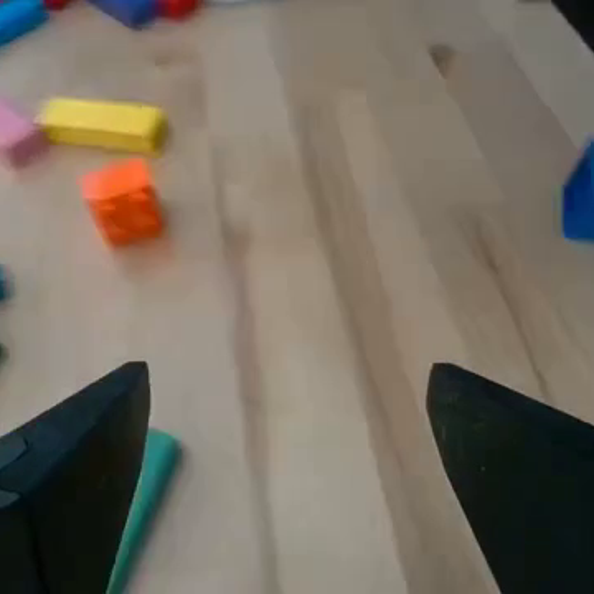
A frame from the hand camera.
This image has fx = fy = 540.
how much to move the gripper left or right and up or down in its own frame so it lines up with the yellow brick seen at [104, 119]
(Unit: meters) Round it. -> left: 0.09 m and up: 0.05 m
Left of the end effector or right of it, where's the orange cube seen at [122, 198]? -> left
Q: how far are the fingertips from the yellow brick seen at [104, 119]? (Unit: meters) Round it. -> around 0.24 m
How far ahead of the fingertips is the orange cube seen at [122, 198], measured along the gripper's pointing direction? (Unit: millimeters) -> around 152 mm
